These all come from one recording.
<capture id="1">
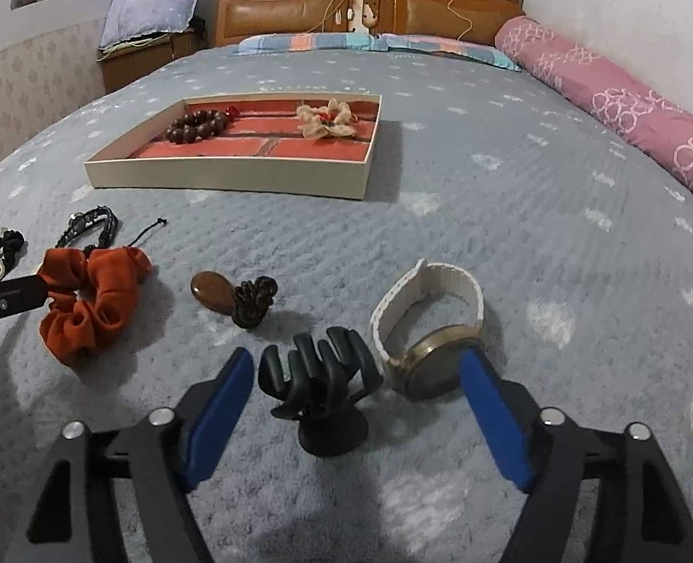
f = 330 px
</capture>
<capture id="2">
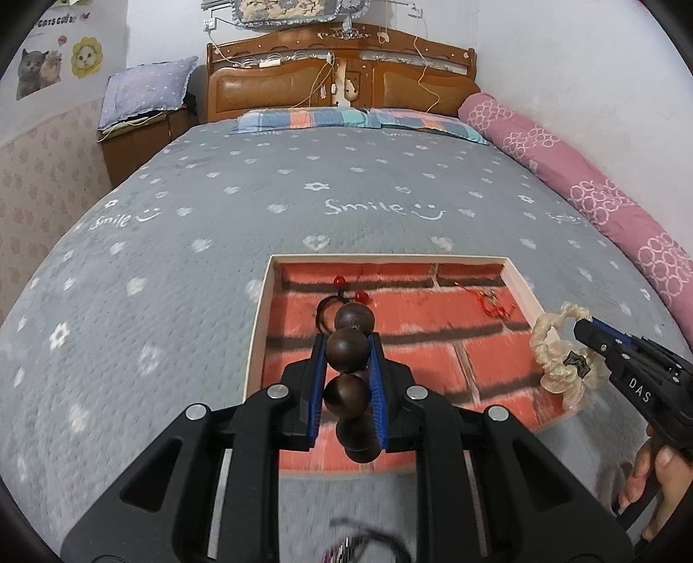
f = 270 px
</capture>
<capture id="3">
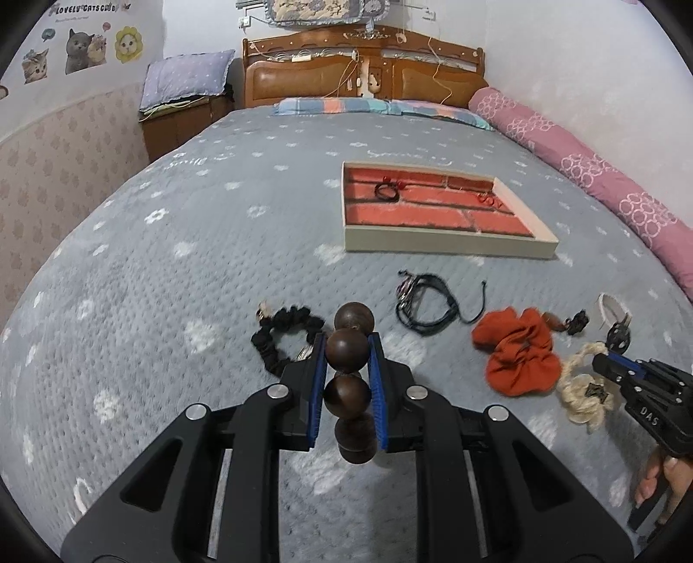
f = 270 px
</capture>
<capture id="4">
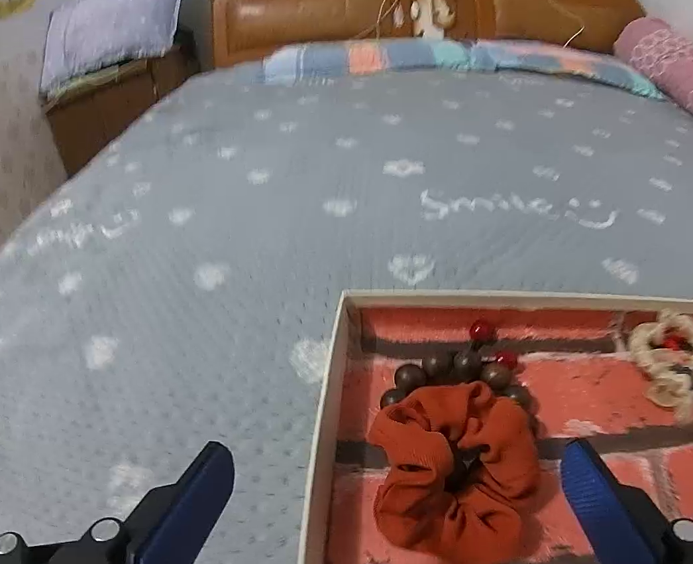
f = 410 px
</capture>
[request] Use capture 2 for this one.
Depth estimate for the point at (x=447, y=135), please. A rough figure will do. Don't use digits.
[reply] one hundred seventeen centimetres
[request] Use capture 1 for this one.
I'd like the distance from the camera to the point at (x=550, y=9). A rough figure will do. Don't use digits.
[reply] ninety-nine centimetres
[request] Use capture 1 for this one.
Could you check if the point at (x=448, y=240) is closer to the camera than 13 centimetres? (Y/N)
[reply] N
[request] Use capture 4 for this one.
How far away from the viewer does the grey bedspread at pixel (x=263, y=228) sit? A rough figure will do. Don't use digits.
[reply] forty-four centimetres
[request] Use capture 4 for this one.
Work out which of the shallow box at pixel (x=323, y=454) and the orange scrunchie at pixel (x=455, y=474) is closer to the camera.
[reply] the orange scrunchie
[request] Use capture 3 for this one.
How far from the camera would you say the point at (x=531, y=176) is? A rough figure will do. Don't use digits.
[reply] sixty-six centimetres
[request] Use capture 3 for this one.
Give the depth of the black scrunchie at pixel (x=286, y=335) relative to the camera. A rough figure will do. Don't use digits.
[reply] twenty-three centimetres
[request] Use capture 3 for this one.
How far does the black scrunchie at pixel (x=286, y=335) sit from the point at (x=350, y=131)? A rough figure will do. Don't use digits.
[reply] eighty-five centimetres
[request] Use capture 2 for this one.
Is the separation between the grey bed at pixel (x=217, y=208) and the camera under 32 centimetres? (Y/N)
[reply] N
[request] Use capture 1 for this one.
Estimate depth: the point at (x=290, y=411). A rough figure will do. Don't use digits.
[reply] twelve centimetres
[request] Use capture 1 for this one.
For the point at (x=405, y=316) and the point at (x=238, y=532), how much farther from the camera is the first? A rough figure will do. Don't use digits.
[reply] nine centimetres
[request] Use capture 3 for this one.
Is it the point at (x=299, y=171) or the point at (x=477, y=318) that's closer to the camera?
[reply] the point at (x=477, y=318)
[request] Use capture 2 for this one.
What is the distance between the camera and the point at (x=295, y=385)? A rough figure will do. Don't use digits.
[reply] eight centimetres
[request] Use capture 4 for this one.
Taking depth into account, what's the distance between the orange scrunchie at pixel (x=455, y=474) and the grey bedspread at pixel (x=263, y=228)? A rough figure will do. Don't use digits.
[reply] thirty-four centimetres
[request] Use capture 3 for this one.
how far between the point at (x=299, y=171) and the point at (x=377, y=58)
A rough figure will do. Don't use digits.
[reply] one hundred fifty-nine centimetres
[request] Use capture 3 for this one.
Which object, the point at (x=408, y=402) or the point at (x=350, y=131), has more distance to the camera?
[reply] the point at (x=350, y=131)
